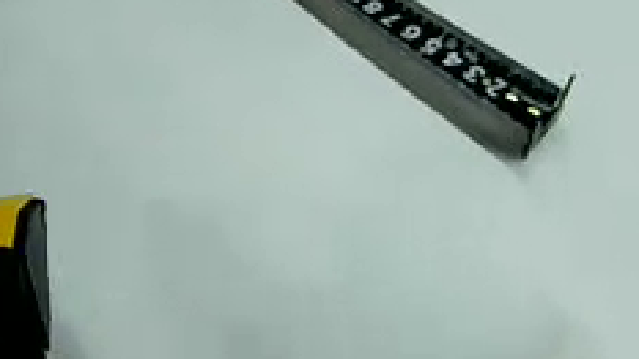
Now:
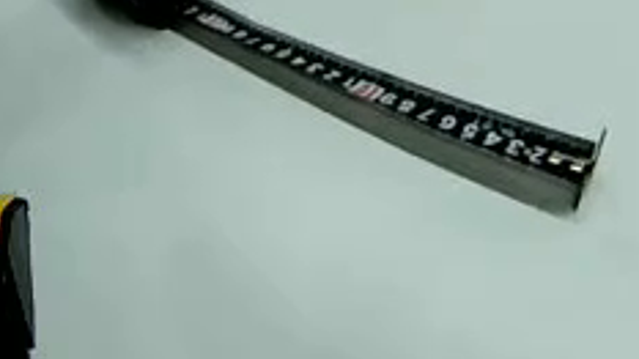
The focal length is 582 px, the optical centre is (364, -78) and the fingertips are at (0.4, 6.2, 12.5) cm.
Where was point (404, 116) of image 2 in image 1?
[368, 17]
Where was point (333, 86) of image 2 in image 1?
out of view
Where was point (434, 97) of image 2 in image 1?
[404, 3]
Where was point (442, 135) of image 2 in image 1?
[402, 46]
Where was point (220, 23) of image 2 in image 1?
out of view
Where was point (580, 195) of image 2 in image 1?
[531, 142]
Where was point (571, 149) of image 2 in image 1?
[533, 89]
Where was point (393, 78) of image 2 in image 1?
out of view
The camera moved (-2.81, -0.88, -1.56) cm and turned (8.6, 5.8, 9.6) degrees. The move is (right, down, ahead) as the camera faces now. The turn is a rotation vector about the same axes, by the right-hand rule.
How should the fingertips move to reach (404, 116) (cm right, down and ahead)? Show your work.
Same point in image 1: (368, 17)
Lens distortion: small
With the camera's turn undone = (368, 17) rotated by (-8.6, -5.8, -9.6) degrees = (332, 113)
Shift in x = 332 − 404 = -72 px
Pixels from centre = 332 − 364 = -32 px
Depth = (focal length × move right − pixels from centre × move ahead) / shift = (582 × (-2.81) − (-32) × (-1.56)) / (-72) = (-1635.42 − 49.92) / (-72) = -1685.34 / (-72) = 23.4 cm
Right of the camera ≈ 1.7 cm
Down from the camera ≈ 8.2 cm
From the fingertips = (right, down, depth) − fingertips = (1.7, 8.2, 23.4) − (0.4, 6.2, 12.5) = (1.3, 2.0, 10.9) cm
Between the fingers? no
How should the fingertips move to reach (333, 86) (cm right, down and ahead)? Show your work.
Same point in image 1: out of view, so can't triangulate
Depth by eye ≈ 25.1 cm
Right of the camera ≈ -1.4 cm
Down from the camera ≈ 7.3 cm
From the fingertips = (right, down, depth) − fingertips = (-1.4, 7.3, 25.1) − (0.4, 6.2, 12.5) = (-1.8, 1.1, 12.6) cm
Between the fingers? no
